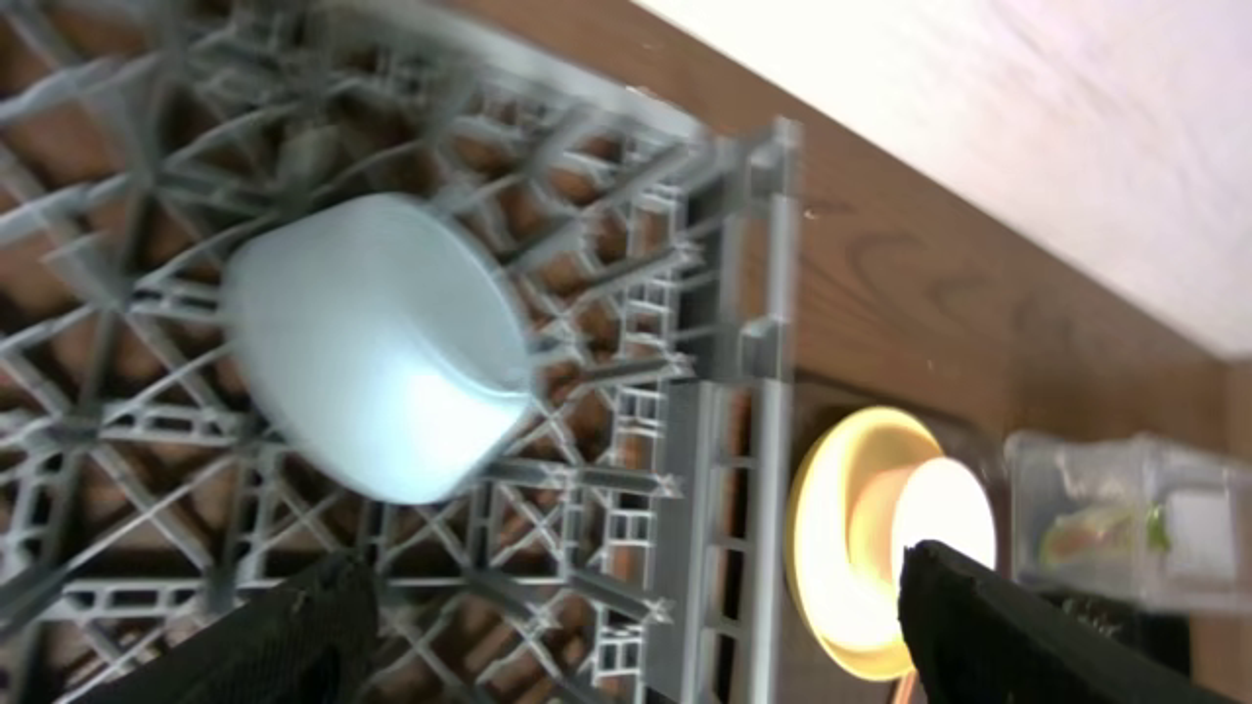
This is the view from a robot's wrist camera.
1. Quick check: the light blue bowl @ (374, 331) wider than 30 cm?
Nope.
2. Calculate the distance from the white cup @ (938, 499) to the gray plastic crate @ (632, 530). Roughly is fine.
~24 cm.
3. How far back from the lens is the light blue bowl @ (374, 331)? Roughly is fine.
~20 cm.
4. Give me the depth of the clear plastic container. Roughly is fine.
~58 cm.
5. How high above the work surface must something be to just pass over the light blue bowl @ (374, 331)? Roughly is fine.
~12 cm.
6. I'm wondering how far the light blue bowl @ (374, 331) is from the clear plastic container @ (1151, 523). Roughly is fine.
~70 cm.
